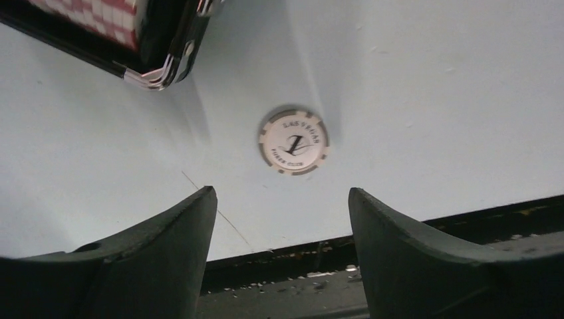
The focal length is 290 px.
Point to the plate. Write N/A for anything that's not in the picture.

N/A

